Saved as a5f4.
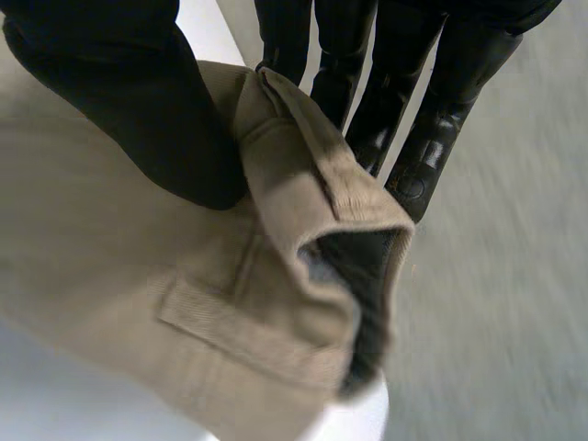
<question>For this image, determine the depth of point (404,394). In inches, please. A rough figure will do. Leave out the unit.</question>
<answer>26</answer>
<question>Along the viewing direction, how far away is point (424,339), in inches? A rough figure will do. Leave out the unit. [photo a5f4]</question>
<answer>25</answer>
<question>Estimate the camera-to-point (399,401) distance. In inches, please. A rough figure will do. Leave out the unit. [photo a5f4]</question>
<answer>26</answer>
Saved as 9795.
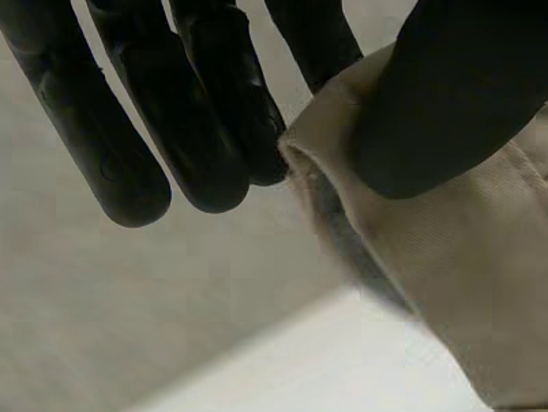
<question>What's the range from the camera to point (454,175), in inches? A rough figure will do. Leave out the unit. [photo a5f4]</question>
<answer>23</answer>
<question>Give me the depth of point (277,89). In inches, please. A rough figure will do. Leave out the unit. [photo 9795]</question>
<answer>27</answer>
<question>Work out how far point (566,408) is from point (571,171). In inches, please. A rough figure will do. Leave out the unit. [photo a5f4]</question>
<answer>14</answer>
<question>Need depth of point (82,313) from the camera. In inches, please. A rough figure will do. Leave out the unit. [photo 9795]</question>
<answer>26</answer>
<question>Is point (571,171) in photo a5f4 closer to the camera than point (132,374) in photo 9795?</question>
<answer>Yes</answer>
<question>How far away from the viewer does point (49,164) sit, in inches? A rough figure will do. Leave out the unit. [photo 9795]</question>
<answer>25</answer>
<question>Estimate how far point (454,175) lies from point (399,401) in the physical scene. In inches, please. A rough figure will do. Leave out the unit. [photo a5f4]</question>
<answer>16</answer>
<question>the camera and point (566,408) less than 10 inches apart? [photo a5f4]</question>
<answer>No</answer>
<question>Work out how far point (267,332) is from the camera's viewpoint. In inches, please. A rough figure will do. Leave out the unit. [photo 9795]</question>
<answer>28</answer>
